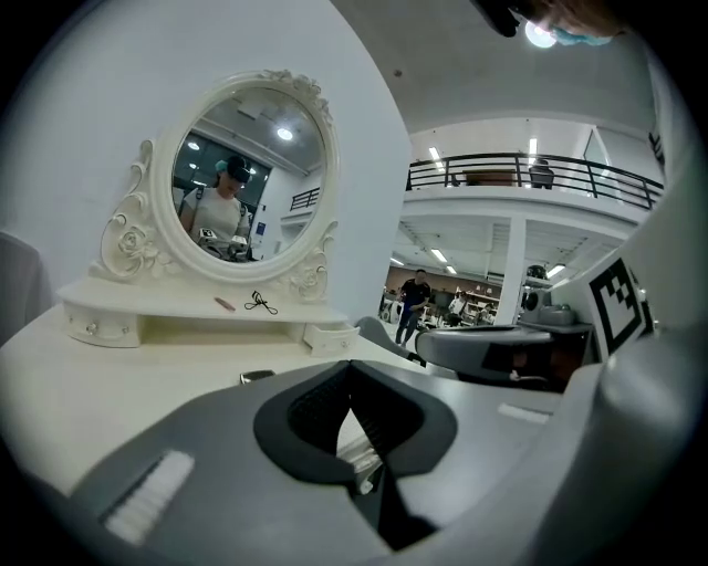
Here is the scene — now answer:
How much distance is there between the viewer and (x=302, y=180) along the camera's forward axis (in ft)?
1.670

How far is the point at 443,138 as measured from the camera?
299.1cm

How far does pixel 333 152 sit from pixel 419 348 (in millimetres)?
658

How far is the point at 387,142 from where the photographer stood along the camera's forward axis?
788mm

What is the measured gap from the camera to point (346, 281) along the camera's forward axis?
757 millimetres

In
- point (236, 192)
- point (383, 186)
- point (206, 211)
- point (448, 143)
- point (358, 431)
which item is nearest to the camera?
point (358, 431)

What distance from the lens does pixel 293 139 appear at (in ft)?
1.459

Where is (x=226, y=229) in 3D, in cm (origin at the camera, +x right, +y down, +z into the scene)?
(-33.4, -13.6, 37.7)

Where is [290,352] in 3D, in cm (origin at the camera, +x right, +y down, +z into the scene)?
(-15.6, 18.6, 39.7)

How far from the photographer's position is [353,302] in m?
0.815

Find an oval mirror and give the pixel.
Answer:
(248, 176)

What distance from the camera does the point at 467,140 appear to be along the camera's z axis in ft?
8.582

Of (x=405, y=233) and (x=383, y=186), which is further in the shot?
(x=405, y=233)

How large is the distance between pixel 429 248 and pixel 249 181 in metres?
4.525

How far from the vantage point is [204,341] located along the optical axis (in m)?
0.299

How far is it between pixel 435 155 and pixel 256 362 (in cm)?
485.7

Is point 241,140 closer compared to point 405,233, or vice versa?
point 241,140

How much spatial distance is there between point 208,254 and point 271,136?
40.5 cm
